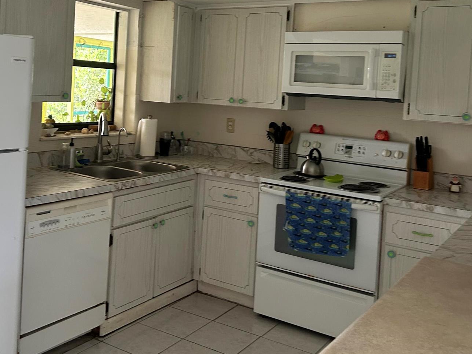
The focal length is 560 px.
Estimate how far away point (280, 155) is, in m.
4.05
